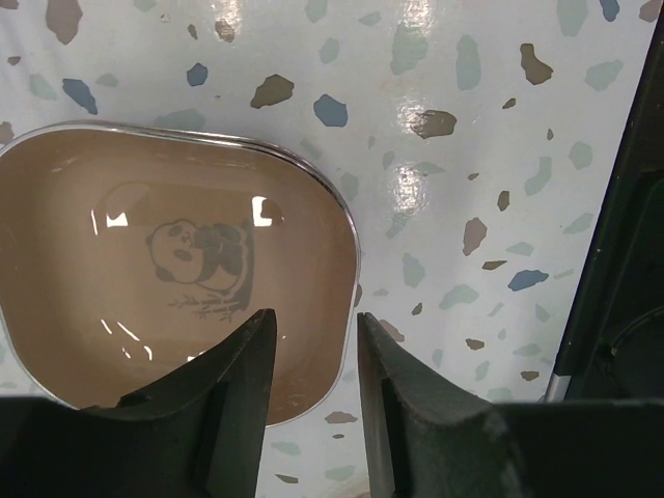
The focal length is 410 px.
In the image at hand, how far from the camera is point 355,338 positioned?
0.764ft

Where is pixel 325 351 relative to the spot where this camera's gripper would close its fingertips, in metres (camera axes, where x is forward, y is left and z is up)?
(0.057, -0.001, -0.026)

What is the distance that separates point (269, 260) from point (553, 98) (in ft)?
0.490

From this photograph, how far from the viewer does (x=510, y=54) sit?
16.7cm

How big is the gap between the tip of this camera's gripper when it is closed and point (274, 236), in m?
0.060

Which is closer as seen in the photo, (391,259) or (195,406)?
(195,406)

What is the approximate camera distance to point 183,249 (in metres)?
0.193

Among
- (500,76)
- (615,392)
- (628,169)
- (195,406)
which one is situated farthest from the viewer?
(615,392)

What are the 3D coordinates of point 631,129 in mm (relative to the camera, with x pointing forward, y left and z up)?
(184, -135, 57)

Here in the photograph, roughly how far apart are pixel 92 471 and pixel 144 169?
155 mm

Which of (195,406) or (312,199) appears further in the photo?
(312,199)

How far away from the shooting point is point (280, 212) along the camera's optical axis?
18.8cm

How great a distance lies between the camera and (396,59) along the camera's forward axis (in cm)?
16.6

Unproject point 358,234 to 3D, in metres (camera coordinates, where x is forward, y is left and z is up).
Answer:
(0.202, -0.010, 0.009)

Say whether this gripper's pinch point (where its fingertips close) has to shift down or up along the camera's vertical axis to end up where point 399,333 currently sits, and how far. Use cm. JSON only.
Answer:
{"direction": "down", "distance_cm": 2.2}

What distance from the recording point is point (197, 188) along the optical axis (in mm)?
180

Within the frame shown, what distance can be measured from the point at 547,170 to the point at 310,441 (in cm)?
22.0

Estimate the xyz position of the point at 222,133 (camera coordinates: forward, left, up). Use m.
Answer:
(0.176, 0.051, 0.052)

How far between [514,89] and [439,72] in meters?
0.034

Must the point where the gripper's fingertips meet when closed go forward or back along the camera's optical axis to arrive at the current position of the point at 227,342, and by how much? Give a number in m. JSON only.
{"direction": "back", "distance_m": 0.040}

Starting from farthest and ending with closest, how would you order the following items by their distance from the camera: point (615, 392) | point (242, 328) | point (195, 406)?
point (615, 392) → point (242, 328) → point (195, 406)

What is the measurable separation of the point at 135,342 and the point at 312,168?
0.128 m

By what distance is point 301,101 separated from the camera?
172 millimetres

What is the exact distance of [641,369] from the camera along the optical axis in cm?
20.6

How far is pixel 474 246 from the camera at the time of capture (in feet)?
0.686

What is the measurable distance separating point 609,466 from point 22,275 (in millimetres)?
204

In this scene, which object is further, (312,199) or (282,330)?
(282,330)
